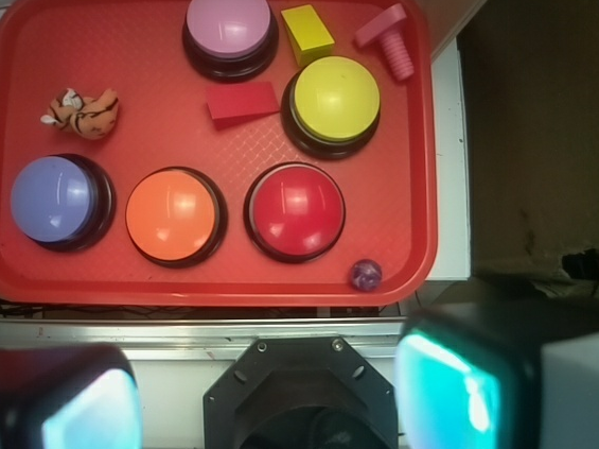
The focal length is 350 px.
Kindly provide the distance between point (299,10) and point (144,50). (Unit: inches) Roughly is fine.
6 in
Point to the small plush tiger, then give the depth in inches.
(82,113), 10 in
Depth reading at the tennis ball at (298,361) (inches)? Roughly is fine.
no tennis ball visible
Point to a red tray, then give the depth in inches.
(12,75), 11 in
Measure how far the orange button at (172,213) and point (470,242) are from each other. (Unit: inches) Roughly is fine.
10 in
